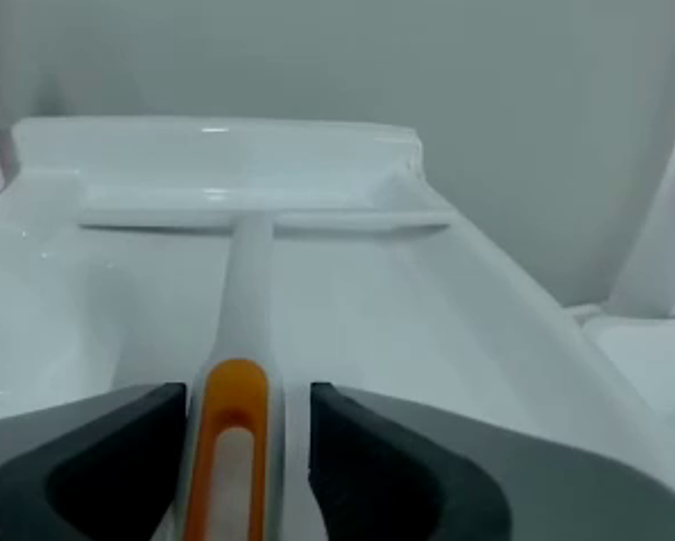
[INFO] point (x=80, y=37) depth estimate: 29.3 centimeters
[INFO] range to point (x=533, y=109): 49.4 centimeters
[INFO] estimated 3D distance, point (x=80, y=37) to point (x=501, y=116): 61.8 centimeters
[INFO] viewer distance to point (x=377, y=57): 40.4 centimeters
